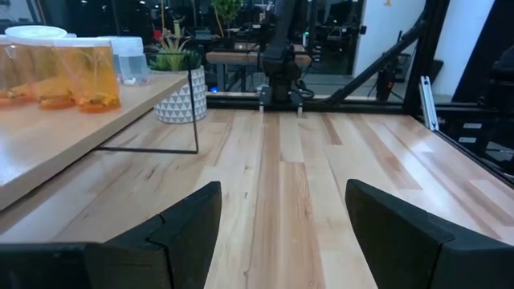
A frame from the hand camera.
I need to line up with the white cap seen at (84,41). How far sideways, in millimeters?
left by 165 mm

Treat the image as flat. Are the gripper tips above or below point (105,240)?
above

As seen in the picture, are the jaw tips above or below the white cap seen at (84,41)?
below

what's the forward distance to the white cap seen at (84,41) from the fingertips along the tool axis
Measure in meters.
0.149 m

